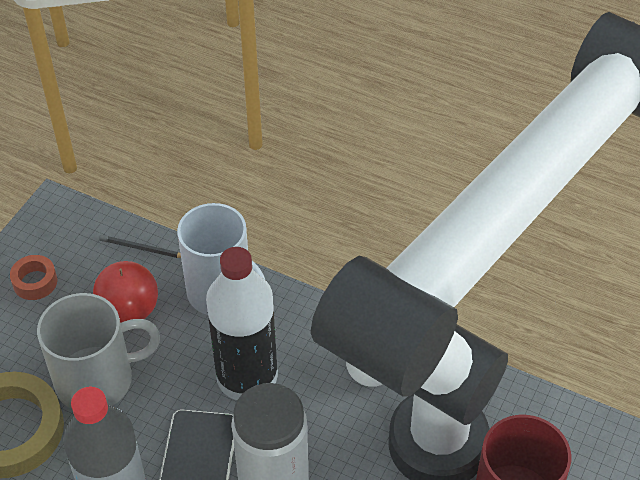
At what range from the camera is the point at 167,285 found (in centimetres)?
139.9

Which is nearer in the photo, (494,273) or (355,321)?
(355,321)

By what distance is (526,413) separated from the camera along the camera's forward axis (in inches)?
50.86

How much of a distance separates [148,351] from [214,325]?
0.12 metres

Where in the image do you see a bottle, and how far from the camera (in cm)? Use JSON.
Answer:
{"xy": [241, 325], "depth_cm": 119.5}

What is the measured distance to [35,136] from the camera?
257.7 cm

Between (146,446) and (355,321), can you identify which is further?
(146,446)

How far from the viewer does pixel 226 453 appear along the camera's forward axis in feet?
4.12

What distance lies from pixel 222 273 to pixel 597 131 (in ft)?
1.21

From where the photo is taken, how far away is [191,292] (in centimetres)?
135.8

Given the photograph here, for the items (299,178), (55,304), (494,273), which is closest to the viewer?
(55,304)

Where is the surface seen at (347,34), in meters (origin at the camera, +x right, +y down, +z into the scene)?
(0.061, -0.458, 2.766)

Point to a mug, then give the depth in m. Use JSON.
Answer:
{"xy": [85, 336], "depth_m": 1.325}

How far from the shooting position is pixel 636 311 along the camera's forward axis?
2.29 meters

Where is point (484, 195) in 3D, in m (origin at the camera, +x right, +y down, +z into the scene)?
(0.132, -0.036, 0.997)

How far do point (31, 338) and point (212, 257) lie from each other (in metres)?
0.23

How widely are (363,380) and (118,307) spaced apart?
0.27 m

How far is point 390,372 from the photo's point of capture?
902mm

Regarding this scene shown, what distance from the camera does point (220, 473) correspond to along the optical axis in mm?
1241
